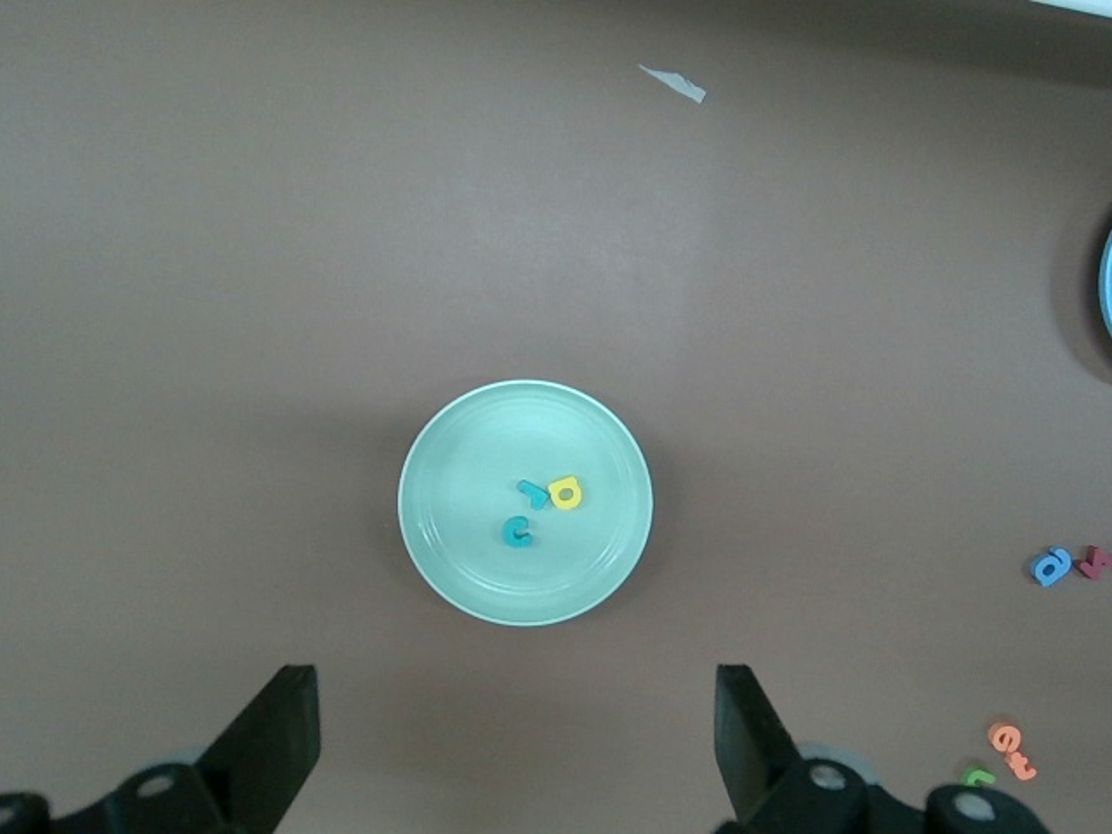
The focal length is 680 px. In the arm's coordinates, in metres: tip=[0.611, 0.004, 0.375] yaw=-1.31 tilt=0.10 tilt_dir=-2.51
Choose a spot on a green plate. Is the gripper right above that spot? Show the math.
Green plate: at (511, 433)
Going straight down, the gripper lands at: (532, 420)
Offset right in the image ≈ -0.016 m
Offset up in the image ≈ -0.010 m
Image right, in the arm's axes = (cos(yaw), sin(yaw)) = (cos(-1.31), sin(-1.31)) = (0.258, -0.966)
Image up, in the arm's axes = (-sin(yaw), cos(yaw)) = (0.966, 0.258)
Move = offset right × image right + offset up × image up = -0.016 × (0.258, -0.966) + (-0.010) × (0.966, 0.258) = (-0.014, 0.013) m
New position = tip + move = (0.611, 0.004) + (-0.014, 0.013) = (0.597, 0.017) m
Distance to move = √((-0.014)² + 0.013²) = 0.019 m
Lined up (within 0.02 m)? 0.019 < 0.02, so yes
